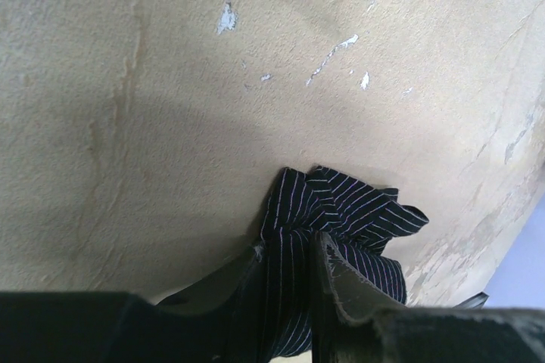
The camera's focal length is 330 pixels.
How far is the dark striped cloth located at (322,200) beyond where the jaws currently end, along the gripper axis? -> about 1.6 centimetres
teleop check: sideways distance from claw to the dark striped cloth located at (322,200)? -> right by 1.2 centimetres
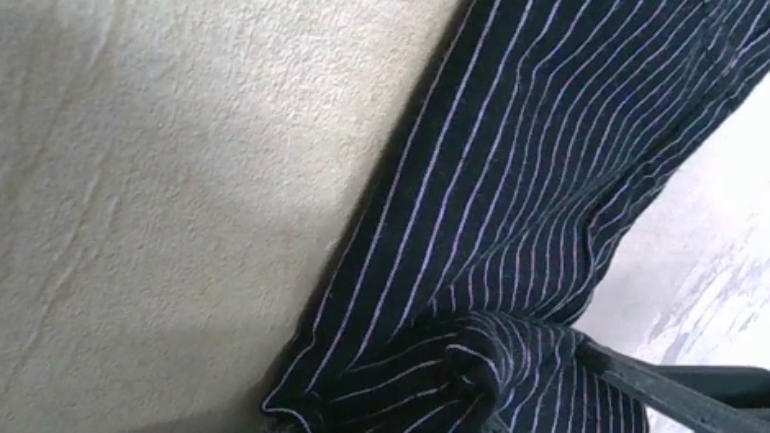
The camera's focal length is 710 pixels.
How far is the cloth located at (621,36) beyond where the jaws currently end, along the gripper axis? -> about 6.6 centimetres
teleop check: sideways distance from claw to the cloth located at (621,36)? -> right by 5.0 centimetres
